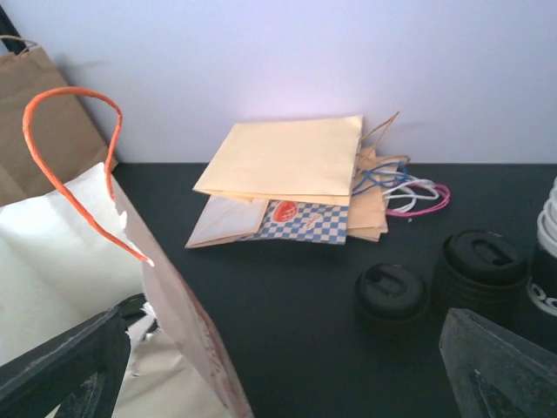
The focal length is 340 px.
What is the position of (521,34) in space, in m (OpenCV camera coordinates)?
(0.356, -0.254, 0.487)

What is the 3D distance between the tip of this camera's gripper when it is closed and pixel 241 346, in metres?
0.372

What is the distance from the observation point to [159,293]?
0.614 ft

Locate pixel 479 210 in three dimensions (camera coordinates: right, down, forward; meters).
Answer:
(0.316, 0.000, 0.522)

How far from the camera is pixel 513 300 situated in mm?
352

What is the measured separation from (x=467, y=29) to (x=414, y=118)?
156 mm

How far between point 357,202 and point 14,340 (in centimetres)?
45.4

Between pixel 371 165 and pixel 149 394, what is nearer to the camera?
pixel 149 394

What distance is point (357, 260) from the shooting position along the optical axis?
500 millimetres

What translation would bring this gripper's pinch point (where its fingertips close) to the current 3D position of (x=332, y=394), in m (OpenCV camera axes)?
(0.059, 0.168, 0.273)

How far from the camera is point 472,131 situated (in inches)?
23.45

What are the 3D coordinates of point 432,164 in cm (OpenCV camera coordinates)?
(29.5, -8.6, 63.6)

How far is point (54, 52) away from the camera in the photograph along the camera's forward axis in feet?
2.491

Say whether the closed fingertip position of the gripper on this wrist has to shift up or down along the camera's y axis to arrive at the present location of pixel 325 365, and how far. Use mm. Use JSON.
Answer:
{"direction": "down", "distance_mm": 147}

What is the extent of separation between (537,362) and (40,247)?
359mm

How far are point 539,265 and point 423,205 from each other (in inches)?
8.02

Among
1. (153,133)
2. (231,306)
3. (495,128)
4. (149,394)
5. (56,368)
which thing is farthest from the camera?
(153,133)

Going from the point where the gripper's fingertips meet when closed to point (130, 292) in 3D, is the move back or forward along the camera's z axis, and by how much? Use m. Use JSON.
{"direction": "forward", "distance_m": 0.280}

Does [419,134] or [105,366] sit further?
[419,134]

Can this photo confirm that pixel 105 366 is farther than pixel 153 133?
No

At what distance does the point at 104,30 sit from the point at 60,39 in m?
0.127

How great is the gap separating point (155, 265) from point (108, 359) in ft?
0.431

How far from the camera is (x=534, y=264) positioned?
0.375 meters

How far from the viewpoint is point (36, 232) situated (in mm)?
298

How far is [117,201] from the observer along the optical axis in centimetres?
25.5

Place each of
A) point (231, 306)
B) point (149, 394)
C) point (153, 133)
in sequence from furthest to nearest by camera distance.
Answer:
1. point (153, 133)
2. point (231, 306)
3. point (149, 394)

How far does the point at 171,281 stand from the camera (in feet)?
0.761
